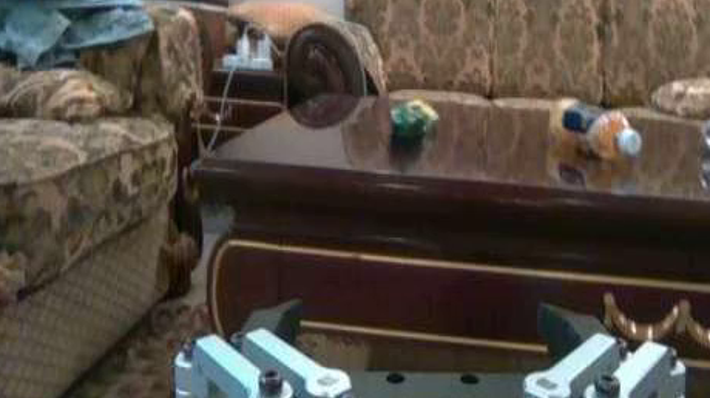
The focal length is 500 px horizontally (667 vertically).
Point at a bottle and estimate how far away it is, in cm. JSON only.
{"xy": [602, 133], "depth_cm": 87.4}
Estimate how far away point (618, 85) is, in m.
2.394
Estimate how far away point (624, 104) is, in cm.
231.4
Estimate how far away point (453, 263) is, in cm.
77.2
